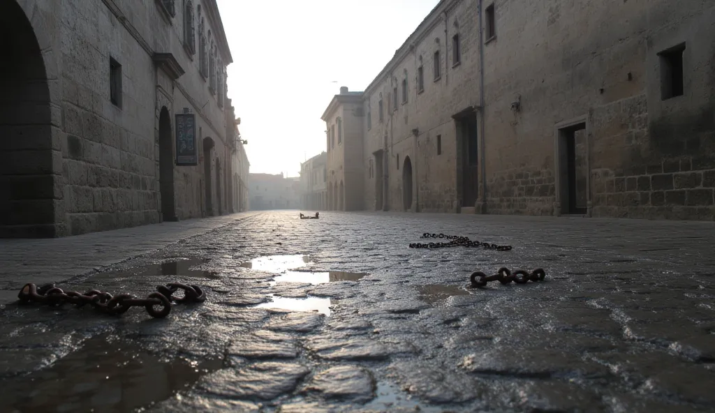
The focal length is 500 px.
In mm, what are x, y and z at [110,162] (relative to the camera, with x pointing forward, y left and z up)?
(8773, 4368, 785)

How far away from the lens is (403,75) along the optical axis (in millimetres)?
25625

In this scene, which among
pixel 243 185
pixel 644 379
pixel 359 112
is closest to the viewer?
pixel 644 379

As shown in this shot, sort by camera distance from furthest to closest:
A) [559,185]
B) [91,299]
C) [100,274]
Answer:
[559,185]
[100,274]
[91,299]

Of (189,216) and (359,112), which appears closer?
(189,216)

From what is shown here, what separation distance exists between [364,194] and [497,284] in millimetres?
32595

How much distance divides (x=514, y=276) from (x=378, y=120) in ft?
94.4

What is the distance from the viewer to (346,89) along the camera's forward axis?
38.6m

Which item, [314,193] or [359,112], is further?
[314,193]

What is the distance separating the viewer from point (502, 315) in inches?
85.0

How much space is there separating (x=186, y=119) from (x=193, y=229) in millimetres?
5375

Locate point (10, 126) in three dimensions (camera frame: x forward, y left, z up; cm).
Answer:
(665, 466, 107)

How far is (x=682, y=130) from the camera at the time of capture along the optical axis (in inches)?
357

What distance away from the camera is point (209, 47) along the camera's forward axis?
21250 mm

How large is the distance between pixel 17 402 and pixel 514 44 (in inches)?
609

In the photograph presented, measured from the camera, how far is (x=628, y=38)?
1024 cm

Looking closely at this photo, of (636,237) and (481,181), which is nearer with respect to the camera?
(636,237)

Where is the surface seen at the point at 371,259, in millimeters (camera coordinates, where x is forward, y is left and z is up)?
(4414, -127, -469)

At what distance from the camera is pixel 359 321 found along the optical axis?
2.11 metres

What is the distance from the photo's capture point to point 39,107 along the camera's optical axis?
663 centimetres

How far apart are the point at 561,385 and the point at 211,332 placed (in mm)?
1283

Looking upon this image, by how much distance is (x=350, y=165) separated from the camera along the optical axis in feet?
117

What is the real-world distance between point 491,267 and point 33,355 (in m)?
2.95
